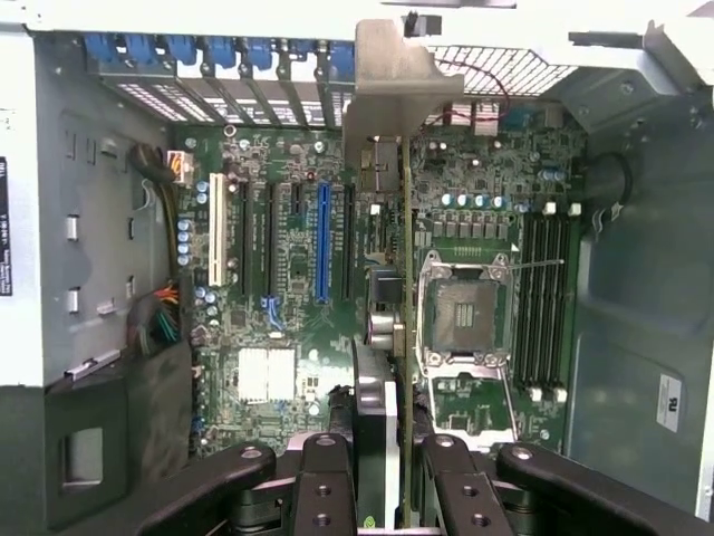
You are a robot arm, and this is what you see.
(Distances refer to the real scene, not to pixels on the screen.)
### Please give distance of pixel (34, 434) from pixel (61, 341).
0.045 m

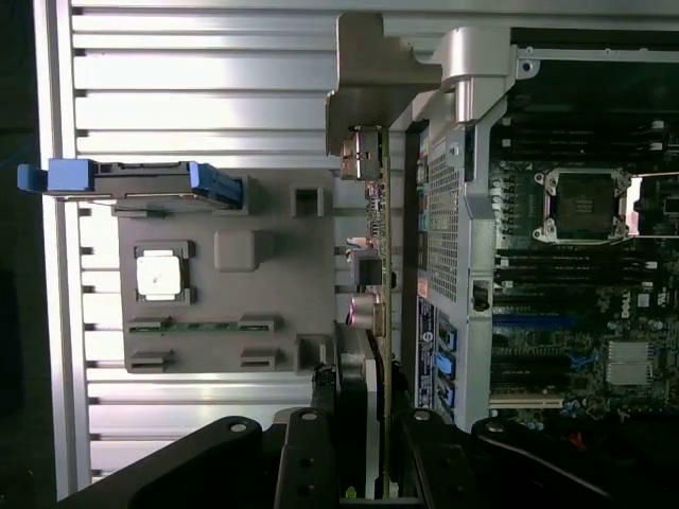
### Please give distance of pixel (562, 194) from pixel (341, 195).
0.221 m

